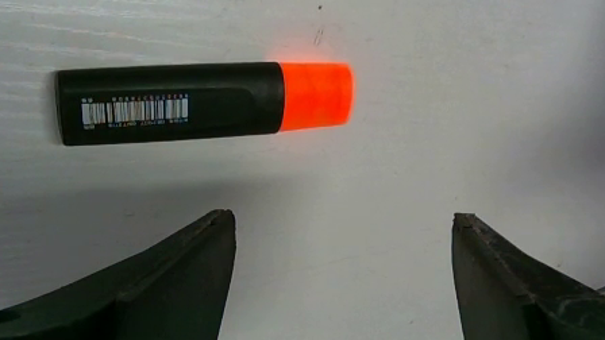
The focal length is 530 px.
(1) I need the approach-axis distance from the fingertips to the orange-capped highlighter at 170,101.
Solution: 4.4 centimetres or so.
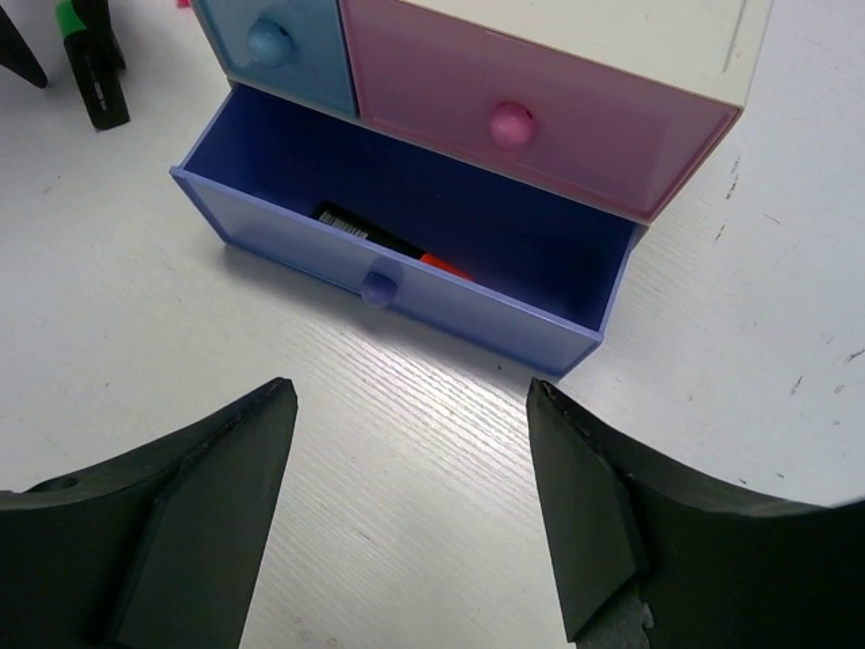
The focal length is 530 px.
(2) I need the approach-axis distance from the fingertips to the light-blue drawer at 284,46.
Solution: 16.1 centimetres or so.
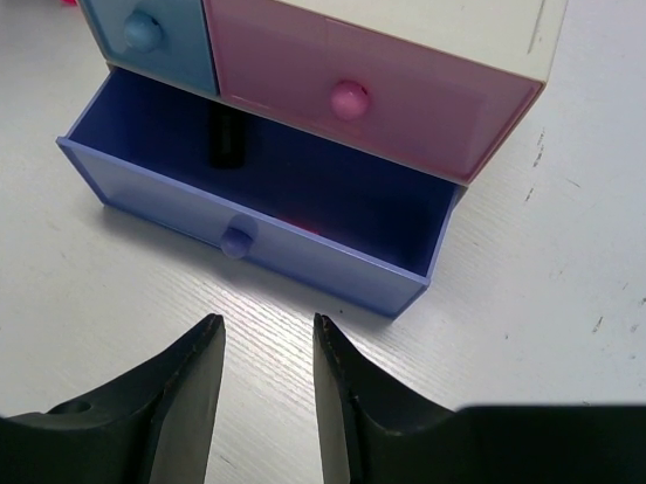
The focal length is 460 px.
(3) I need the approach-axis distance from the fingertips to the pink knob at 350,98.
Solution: 12.1 centimetres or so.
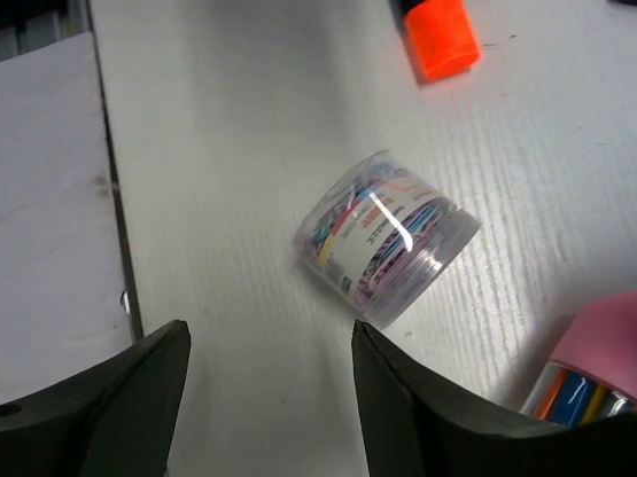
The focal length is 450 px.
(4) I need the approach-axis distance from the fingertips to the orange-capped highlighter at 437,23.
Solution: 14.2 centimetres or so.
